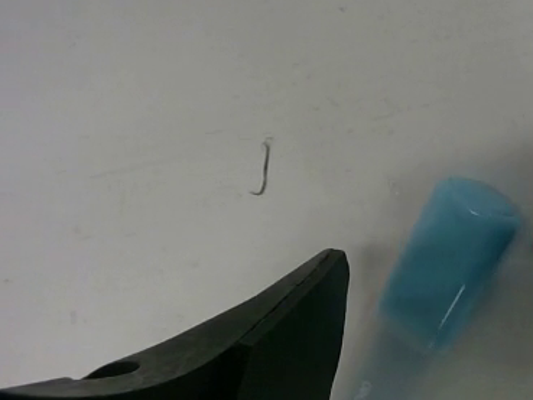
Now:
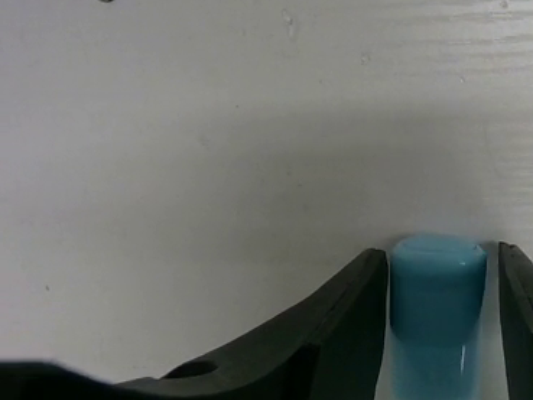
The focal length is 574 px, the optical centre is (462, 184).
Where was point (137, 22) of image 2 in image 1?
[282, 206]
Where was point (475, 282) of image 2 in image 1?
moved
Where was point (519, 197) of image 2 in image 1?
out of view
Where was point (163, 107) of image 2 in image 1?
hidden
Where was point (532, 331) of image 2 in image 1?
on the gripper
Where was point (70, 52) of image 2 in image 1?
[241, 238]
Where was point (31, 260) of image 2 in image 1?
hidden
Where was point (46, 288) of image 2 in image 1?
out of view
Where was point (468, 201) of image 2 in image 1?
out of view
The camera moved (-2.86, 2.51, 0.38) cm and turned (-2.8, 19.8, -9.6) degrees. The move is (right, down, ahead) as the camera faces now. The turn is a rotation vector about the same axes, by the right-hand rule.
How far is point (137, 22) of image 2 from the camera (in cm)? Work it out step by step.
Same point in image 1: (282, 206)
Lens distortion: small
Corrected for the turn = (282, 206) rotated by (2.8, -19.8, 9.6) degrees = (28, 124)
Disparity in x = 28 - 137 = -109 px
Pixels from centre = 28 - 462 = -434 px
Depth = (focal length * move right - pixels from centre * move ahead) / disparity = (574 * (-2.86) - (-434) * 0.38) / (-109) = (-1641.64 - (-164.92)) / (-109) = -1476.72 / (-109) = 13.5 cm
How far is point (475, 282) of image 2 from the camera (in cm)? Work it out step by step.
Same point in image 1: it moved, so can't triangulate
Depth by eye ~ 14.0 cm
